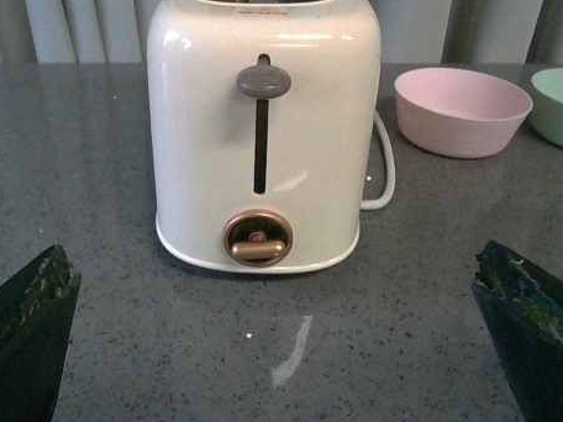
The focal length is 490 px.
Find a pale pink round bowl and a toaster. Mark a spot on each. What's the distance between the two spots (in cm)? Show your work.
Pale pink round bowl: at (474, 124), depth ≈ 39.4 cm
Toaster: at (263, 80), depth ≈ 20.4 cm
Gap across the image ≈ 18.7 cm
Depth gap = 39.4 - 20.4 = 19.0 cm
Straight-line distance = sqrt(gap across the image^2 + depth gap^2) = sqrt(18.7^2 + 19.0^2) = 26.7 cm
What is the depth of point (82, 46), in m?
0.632
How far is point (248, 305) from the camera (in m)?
0.285
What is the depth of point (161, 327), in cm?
27.1
